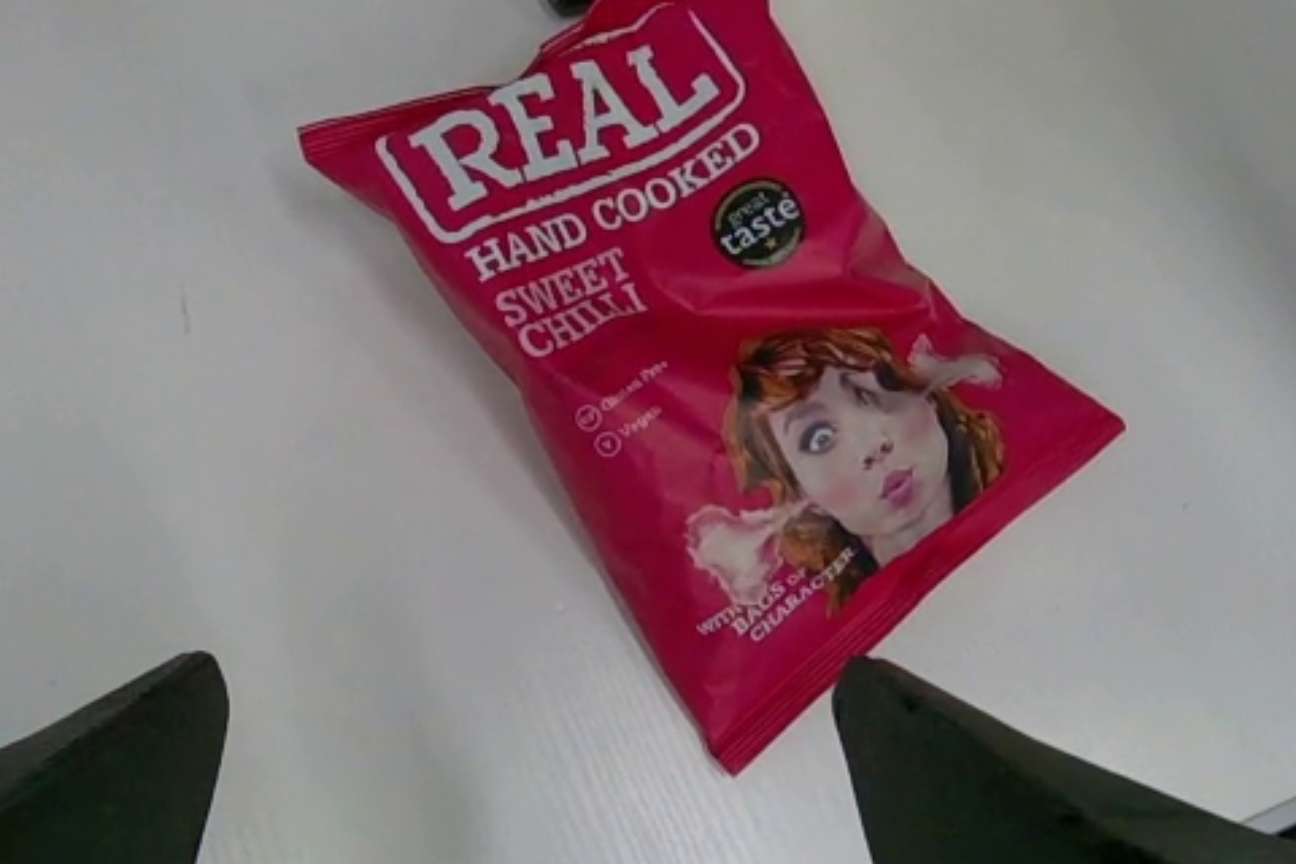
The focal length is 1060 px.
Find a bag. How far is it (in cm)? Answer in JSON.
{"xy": [784, 436], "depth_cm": 34.7}
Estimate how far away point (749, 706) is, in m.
0.37
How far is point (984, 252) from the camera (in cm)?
42.8
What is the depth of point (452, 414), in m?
0.39
